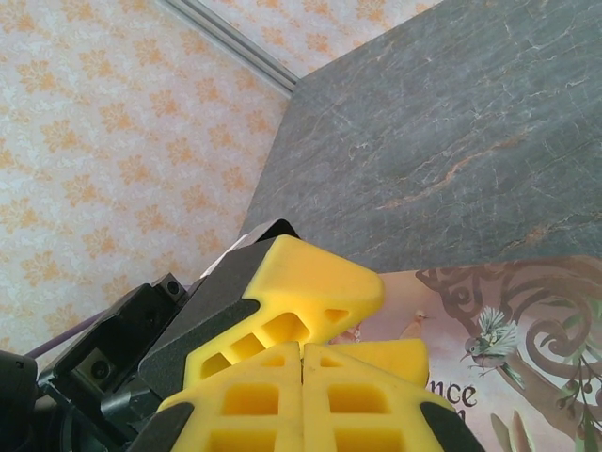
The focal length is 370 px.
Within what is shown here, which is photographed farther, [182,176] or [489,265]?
[182,176]

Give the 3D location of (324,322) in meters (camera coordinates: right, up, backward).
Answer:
(0.006, -0.028, -0.103)

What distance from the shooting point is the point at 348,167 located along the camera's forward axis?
529mm

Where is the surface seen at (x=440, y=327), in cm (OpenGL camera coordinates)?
(8.6, -6.6, -23.3)

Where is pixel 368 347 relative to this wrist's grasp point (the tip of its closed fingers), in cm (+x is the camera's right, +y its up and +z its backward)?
(2.3, -1.0, -4.0)

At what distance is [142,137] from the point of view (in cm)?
68.1

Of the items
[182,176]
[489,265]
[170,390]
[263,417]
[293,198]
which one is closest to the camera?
[263,417]

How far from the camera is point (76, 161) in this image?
2.042ft

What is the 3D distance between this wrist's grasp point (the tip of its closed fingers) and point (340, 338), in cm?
20.9

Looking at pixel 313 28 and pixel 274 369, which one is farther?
pixel 313 28

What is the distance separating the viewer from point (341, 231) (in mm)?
485

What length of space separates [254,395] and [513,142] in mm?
352

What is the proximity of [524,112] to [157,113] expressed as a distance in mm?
611

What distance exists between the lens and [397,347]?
0.126 metres

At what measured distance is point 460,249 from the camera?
1.113ft

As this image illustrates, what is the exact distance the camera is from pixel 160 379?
104 millimetres

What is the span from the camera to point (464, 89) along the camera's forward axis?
41.1 centimetres

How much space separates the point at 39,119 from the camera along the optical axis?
23.32 inches

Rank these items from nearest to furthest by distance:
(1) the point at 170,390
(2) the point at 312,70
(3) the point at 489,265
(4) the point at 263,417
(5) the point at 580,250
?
(4) the point at 263,417
(1) the point at 170,390
(3) the point at 489,265
(5) the point at 580,250
(2) the point at 312,70

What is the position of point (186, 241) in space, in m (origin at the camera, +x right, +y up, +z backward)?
(-0.235, -0.037, -0.730)

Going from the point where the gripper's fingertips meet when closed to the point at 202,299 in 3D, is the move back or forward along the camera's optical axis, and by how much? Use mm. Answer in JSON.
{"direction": "forward", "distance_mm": 21}

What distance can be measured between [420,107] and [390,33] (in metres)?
0.203

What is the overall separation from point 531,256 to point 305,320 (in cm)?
25.8

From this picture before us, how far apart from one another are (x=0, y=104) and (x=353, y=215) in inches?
22.40

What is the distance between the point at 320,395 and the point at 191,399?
0.076ft

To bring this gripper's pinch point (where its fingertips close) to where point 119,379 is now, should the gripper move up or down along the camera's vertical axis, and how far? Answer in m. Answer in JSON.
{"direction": "down", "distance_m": 0.021}
